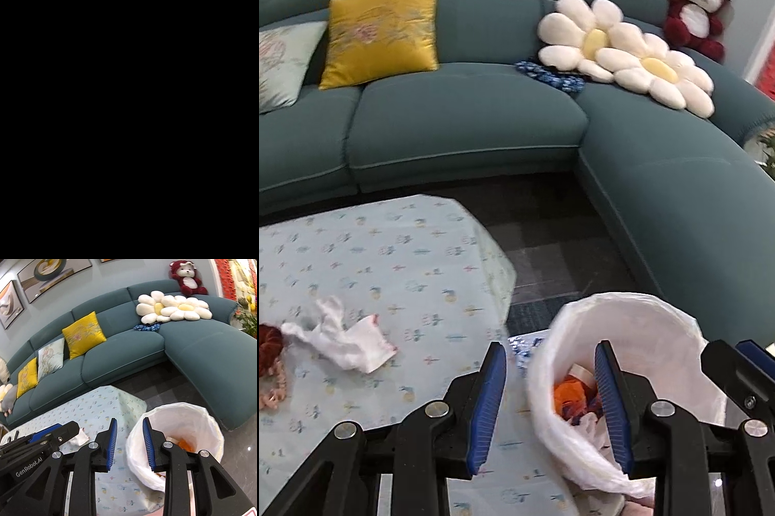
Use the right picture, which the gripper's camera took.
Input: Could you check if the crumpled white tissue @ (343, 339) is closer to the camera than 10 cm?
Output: No.
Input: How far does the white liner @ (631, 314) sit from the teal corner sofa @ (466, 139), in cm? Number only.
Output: 63
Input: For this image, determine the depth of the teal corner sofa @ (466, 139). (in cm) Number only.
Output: 80
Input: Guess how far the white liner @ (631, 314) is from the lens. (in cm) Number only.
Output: 41
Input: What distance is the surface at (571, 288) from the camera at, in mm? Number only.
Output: 958
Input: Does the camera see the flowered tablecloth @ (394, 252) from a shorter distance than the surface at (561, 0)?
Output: Yes.
